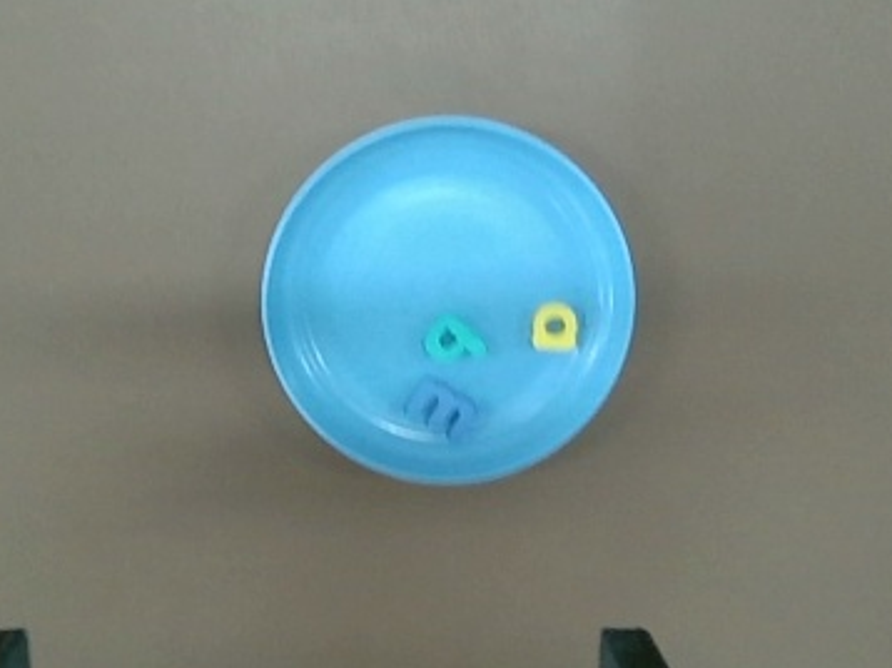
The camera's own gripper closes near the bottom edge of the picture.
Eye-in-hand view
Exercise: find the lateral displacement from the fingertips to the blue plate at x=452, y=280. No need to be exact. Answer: Right: 5 centimeters
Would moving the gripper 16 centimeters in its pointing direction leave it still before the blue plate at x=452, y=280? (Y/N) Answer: Y
